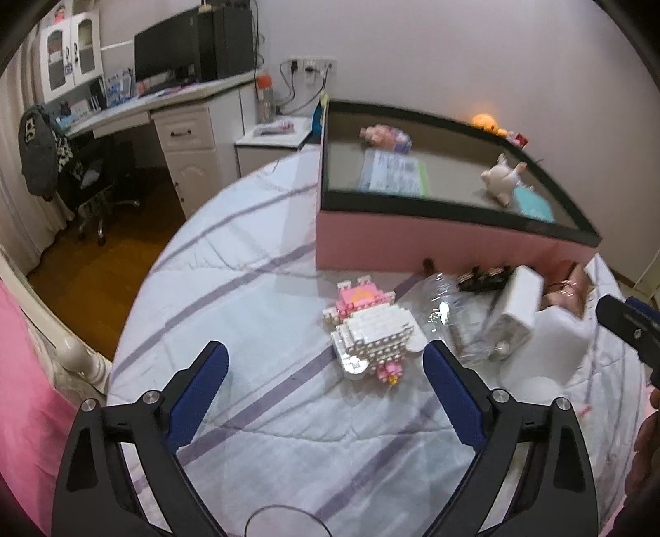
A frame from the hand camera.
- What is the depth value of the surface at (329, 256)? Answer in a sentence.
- The camera is 15.9 centimetres from the surface at (329, 256).
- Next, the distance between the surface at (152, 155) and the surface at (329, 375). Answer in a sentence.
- It's about 218.8 centimetres.
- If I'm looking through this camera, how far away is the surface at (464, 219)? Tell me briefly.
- Estimated at 13.4 centimetres.
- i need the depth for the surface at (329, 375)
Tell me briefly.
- Depth: 12.1 centimetres.
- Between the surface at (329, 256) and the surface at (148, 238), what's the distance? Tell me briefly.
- approx 145.0 centimetres
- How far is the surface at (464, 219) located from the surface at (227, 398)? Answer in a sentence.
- They're about 16.4 centimetres apart.
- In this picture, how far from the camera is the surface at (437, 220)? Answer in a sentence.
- It's 13.5 centimetres away.
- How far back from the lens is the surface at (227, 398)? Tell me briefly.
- Depth: 10.8 centimetres.
